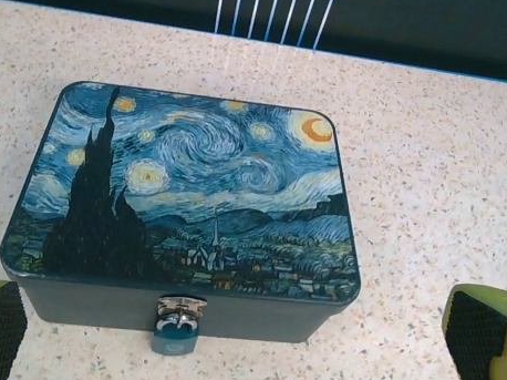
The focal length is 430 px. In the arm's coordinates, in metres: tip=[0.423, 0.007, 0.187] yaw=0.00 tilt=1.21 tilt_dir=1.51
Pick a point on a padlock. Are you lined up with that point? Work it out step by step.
Padlock: pixel (176, 336)
Going straight down, the gripper lands: below the image
Gap right in the image ~ -0.005 m
Gap up in the image ~ 0.041 m
Image right, in the arm's axes = (cos(yaw), sin(yaw)) = (cos(0.00), sin(0.00)) = (1.000, 0.000)
Image up, in the arm's axes = (-sin(yaw), cos(yaw)) = (0.000, 1.000)
Move = gap right * image right + gap up * image up = -0.005 * (1.000, 0.000) + 0.041 * (0.000, 1.000) = (-0.005, 0.041) m
Target = tip + move = (0.423, 0.007) + (-0.005, 0.041) = (0.418, 0.048) m
Distance to move = sqrt((-0.005)**2 + 0.041**2) = 0.041 m
Lined up (within 0.02 m)? 0.041 >= 0.02, so no
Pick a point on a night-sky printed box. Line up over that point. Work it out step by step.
Night-sky printed box: pixel (185, 192)
Going straight down, the gripper lands: below the image
Gap right in the image ~ -0.009 m
Gap up in the image ~ 0.099 m
Image right, in the arm's axes = (cos(yaw), sin(yaw)) = (cos(0.00), sin(0.00)) = (1.000, 0.000)
Image up, in the arm's axes = (-sin(yaw), cos(yaw)) = (0.000, 1.000)
Move = gap right * image right + gap up * image up = -0.009 * (1.000, 0.000) + 0.099 * (0.000, 1.000) = (-0.009, 0.099) m
Target = tip + move = (0.423, 0.007) + (-0.009, 0.099) = (0.414, 0.106) m
Distance to move = sqrt((-0.009)**2 + 0.099**2) = 0.099 m
Lined up before the move (within 0.02 m)? 0.099 >= 0.02, so no
